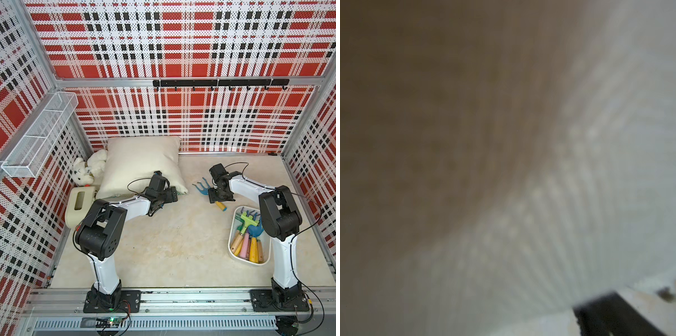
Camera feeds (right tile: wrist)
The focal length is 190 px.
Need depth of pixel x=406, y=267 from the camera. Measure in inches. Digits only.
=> 2.3
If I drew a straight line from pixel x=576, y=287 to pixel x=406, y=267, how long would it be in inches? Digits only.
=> 2.4
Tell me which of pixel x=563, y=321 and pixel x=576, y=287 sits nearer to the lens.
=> pixel x=576, y=287
